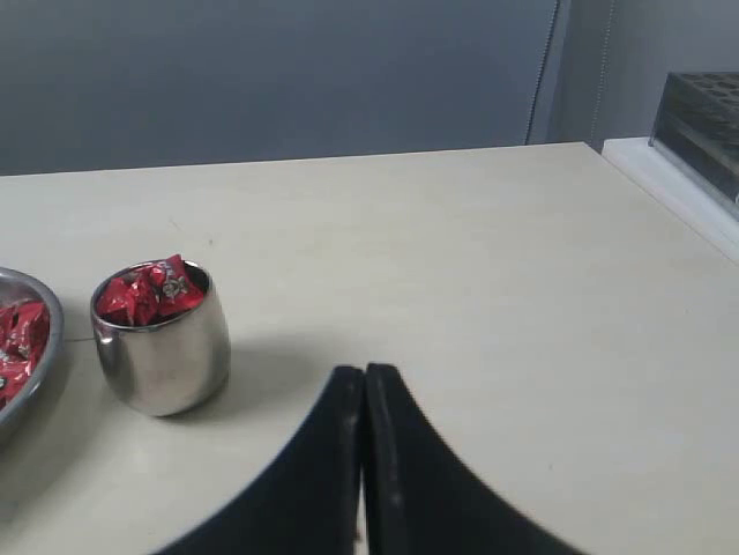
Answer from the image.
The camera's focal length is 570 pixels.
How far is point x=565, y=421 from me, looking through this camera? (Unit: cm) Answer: roughly 34.7 cm
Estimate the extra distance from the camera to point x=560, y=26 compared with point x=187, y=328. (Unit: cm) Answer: roughly 63.9 cm
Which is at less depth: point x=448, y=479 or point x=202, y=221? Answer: point x=448, y=479
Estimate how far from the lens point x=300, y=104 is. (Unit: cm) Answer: roughly 92.7 cm
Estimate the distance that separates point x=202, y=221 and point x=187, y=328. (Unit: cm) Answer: roughly 25.1 cm
